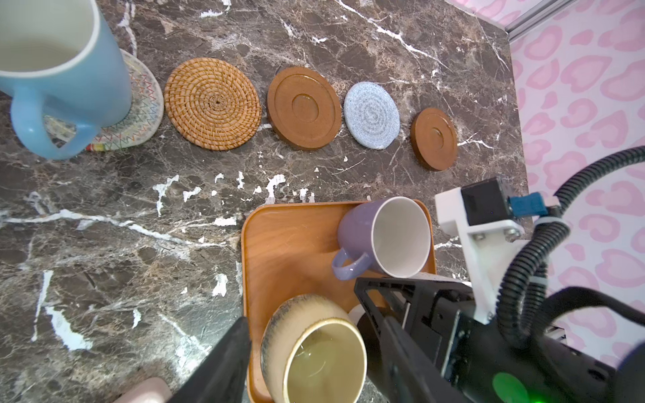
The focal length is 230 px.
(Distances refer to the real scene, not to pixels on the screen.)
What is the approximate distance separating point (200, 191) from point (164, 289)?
4.05 inches

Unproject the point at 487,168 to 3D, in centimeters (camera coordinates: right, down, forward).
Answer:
(37.5, -6.7, 48.7)

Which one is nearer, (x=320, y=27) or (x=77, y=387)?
(x=77, y=387)

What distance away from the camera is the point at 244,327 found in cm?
8.6

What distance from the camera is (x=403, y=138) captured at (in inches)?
15.60

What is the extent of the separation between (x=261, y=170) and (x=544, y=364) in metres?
0.281

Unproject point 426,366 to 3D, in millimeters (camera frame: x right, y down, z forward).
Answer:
(33, 46, 67)

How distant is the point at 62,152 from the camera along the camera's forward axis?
15.7 cm

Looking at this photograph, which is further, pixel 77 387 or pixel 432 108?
pixel 432 108

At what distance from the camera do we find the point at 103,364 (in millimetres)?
212

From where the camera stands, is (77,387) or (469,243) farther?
(77,387)

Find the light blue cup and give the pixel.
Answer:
(52, 70)

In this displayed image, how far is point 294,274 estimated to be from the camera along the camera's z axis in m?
0.290

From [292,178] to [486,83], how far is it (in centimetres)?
52.4

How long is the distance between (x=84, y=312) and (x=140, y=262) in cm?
5.7

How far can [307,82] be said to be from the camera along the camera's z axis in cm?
32.0

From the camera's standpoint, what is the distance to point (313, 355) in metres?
0.258

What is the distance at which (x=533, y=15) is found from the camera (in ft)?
1.858
